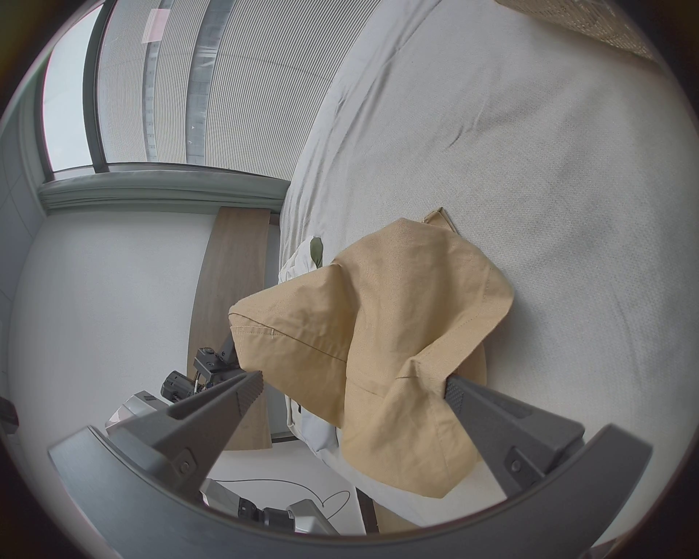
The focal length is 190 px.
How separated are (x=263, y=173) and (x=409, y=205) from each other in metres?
1.34

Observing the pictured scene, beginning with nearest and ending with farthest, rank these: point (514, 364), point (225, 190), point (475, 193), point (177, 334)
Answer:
1. point (514, 364)
2. point (475, 193)
3. point (177, 334)
4. point (225, 190)

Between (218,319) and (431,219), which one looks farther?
(218,319)

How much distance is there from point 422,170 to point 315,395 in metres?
0.27

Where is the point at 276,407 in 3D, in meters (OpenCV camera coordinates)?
(-0.350, 0.617, 0.774)

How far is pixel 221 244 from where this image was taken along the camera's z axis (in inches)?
41.92

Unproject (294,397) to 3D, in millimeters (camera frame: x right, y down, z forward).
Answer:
(-52, 112, 158)

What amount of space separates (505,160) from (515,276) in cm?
9.9

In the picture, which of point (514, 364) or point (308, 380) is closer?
point (514, 364)

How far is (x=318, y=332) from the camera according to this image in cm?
17.4

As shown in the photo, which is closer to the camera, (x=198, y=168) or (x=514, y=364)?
(x=514, y=364)

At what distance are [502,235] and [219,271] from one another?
123.3 cm

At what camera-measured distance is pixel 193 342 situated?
2.472ft

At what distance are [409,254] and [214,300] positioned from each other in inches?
43.35

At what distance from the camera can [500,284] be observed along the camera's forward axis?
96 millimetres

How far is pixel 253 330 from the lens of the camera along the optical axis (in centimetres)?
17.4

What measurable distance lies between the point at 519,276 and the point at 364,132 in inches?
14.76

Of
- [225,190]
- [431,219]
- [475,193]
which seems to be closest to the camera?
[475,193]

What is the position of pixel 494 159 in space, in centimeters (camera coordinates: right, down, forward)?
(12.8, -10.6, 12.2)

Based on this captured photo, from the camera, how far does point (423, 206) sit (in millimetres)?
201

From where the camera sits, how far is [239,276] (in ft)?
3.35

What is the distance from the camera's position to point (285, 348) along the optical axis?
0.17 meters

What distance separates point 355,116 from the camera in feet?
1.18
